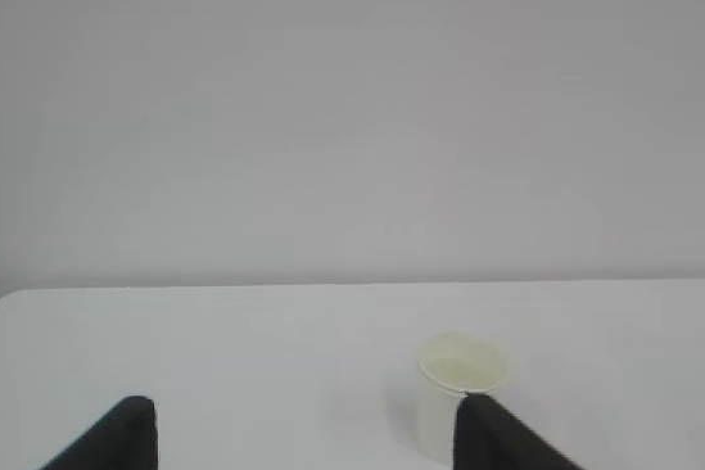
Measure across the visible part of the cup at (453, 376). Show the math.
Actual size ≈ 9.0 cm
Opposite edges: (418, 433), (478, 339)
Apparent size = √((478 - 418)² + (433 - 339)²) = 112 px
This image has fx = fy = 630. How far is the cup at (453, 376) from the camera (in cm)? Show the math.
Distance from the camera = focal length × actual size / apparent size = 630 × 9.0 / 112 = 50.6 cm
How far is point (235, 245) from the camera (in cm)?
71.5
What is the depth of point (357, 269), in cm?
73.8
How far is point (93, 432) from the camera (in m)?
0.102
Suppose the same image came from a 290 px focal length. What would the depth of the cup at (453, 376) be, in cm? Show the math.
Distance from the camera = focal length × actual size / apparent size = 290 × 9.0 / 112 = 23.3 cm
